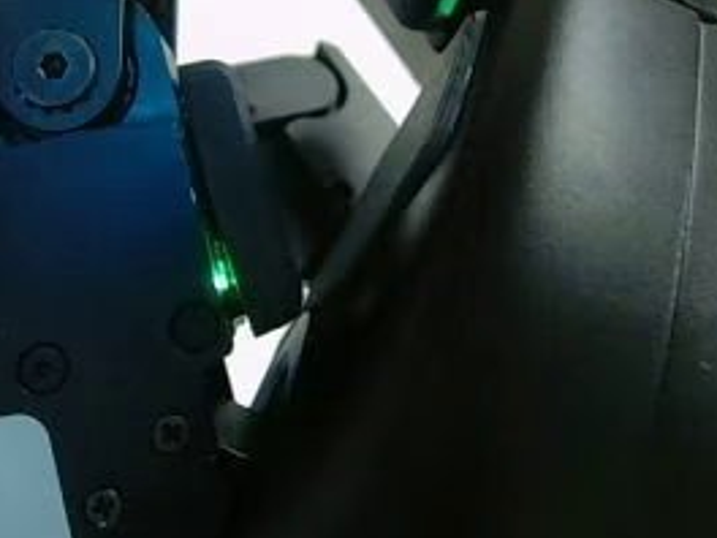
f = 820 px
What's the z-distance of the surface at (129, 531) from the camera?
About 7.1 cm.

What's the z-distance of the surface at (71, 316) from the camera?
About 6.9 cm.

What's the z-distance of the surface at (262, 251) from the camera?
About 7.3 cm.

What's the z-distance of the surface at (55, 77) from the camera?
About 6.7 cm.

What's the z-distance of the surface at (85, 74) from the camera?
About 6.6 cm.

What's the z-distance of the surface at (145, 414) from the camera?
About 7.0 cm.

